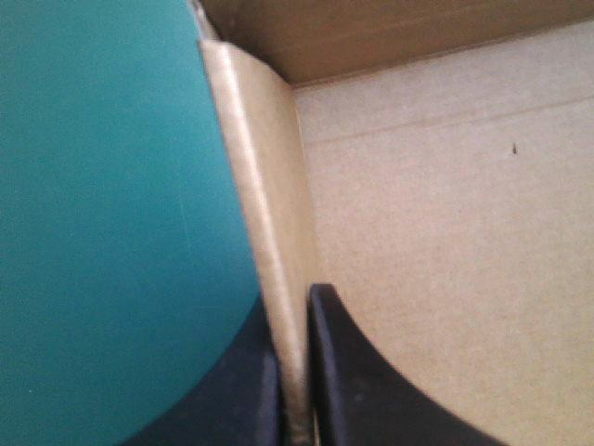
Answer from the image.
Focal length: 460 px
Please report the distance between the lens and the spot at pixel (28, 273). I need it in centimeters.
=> 33.0 cm
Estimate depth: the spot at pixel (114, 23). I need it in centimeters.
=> 36.1 cm
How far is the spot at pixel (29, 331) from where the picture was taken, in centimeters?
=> 32.4 cm
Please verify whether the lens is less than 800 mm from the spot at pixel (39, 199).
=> yes
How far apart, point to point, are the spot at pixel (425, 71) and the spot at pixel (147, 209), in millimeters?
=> 225 mm
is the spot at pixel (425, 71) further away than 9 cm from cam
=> yes
